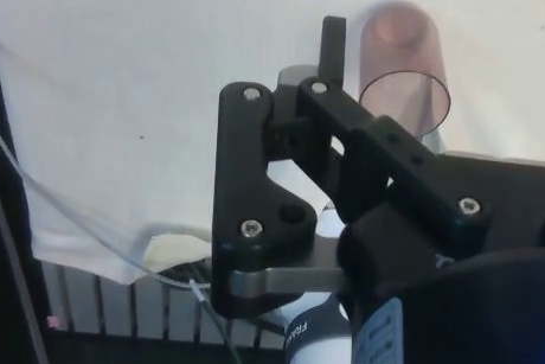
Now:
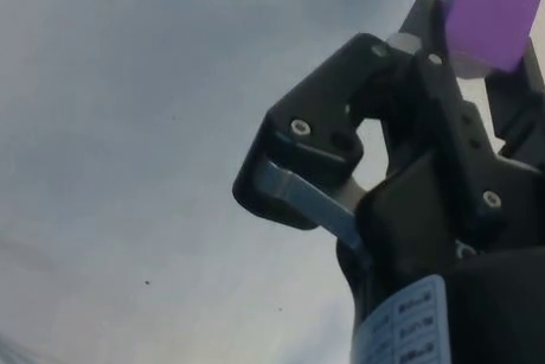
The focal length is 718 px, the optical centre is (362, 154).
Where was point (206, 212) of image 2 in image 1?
[168, 80]
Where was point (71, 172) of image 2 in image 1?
[76, 62]
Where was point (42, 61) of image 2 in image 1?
out of view
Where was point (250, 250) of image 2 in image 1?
[203, 105]
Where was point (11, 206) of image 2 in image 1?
[43, 92]
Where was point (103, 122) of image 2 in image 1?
[88, 24]
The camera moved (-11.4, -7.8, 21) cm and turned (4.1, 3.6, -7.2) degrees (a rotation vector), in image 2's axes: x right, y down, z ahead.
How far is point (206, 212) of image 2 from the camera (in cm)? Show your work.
Same point in image 1: (168, 80)
Lens distortion: small
Corrected for the turn = (168, 80) rotated by (-4.1, -3.6, 7.2) degrees = (128, 104)
Disparity in y = 104 − 212 = -108 px
Pixels from centre = 104 − 154 = -50 px
Depth = (focal length × move down − pixels from centre × move ahead) / disparity = (718 × (-7.8) − (-50) × 21) / (-108) = (-5600.4 − (-1050)) / (-108) = -4550.4 / (-108) = 42.1 cm
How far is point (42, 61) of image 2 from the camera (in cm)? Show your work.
Same point in image 1: out of view, so can't triangulate
Depth by eye ≈ 35.7 cm
